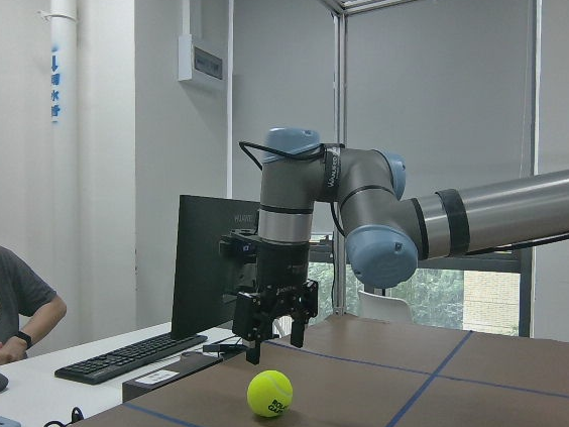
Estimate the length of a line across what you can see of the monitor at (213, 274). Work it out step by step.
Physical span ≈ 32.0 cm
Edges: (209, 328), (219, 198)
Span in the image = √((219 - 209)² + (328 - 198)²) = 130 px
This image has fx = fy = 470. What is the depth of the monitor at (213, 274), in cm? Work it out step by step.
Depth = focal length · physical span / span in the image = 470 · 32.0 / 130 = 115.7 cm
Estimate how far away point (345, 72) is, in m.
1.422
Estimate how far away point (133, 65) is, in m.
2.315
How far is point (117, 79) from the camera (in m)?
2.363
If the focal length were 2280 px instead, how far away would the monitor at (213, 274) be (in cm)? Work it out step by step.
Depth = focal length · physical span / span in the image = 2280 · 32.0 / 130 = 561.2 cm
